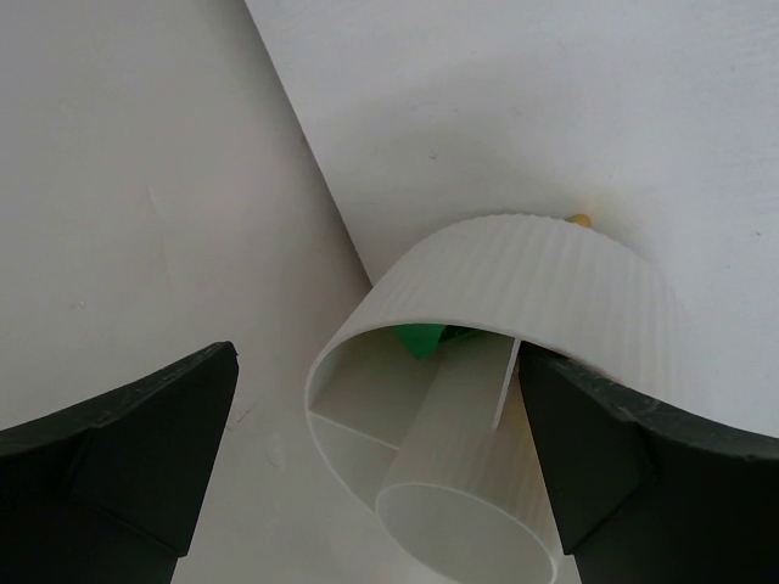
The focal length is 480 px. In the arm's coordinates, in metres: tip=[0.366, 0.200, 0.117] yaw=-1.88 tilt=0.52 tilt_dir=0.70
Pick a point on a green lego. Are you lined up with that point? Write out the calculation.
Green lego: at (425, 337)
Going straight down, the gripper lands at: (469, 225)
Offset right in the image ≈ 0.003 m
Offset up in the image ≈ -0.020 m
Image right, in the arm's axes = (cos(yaw), sin(yaw)) = (cos(-1.88), sin(-1.88)) = (-0.304, -0.953)
Image up, in the arm's axes = (-sin(yaw), cos(yaw)) = (0.953, -0.304)
Move = offset right × image right + offset up × image up = 0.003 × (-0.304, -0.953) + (-0.020) × (0.953, -0.304) = (-0.020, 0.003) m
Goal = tip + move = (0.366, 0.200) + (-0.020, 0.003) = (0.346, 0.203) m
Length of the move = √((-0.020)² + 0.003²) = 0.02022 m
Lined up (within 0.02 m)? 0.02022 ≥ 0.02, so no
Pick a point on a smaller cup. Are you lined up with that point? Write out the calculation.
Smaller cup: at (475, 517)
Going straight down, the gripper lands at: (469, 225)
Offset right in the image ≈ 0.039 m
Offset up in the image ≈ -0.067 m
Image right, in the arm's axes = (cos(yaw), sin(yaw)) = (cos(-1.88), sin(-1.88)) = (-0.304, -0.953)
Image up, in the arm's axes = (-sin(yaw), cos(yaw)) = (0.953, -0.304)
Move = offset right × image right + offset up × image up = 0.039 × (-0.304, -0.953) + (-0.067) × (0.953, -0.304) = (-0.076, -0.017) m
Goal = tip + move = (0.366, 0.200) + (-0.076, -0.017) = (0.290, 0.183) m
Length of the move = √((-0.076)² + (-0.017)²) = 0.078 m
Lined up (within 0.02 m)? 0.078 ≥ 0.02, so no
